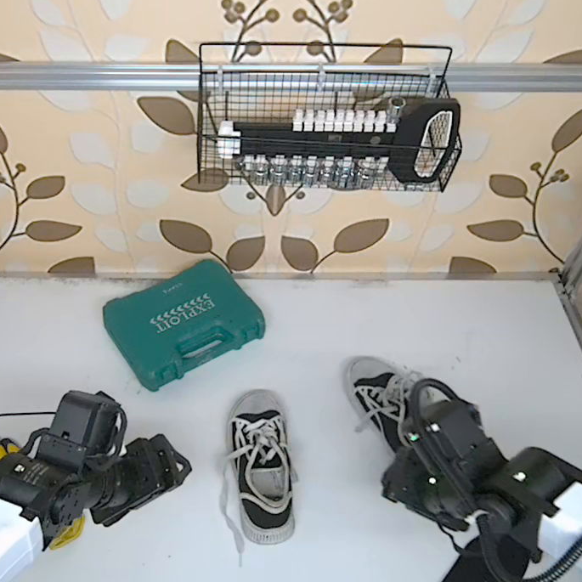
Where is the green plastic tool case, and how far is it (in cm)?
(175, 324), 108.9 cm
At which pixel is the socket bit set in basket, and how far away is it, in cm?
(417, 138), 85.0 cm
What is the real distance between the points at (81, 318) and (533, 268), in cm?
90.0
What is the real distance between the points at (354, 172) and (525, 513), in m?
0.528
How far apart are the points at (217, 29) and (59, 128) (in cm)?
30.2
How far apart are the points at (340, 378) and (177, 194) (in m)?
0.432
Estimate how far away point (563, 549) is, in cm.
53.3
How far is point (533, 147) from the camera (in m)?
1.050
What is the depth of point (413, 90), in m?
0.935
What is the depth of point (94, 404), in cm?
62.1
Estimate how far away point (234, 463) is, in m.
0.933
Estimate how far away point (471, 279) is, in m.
1.233
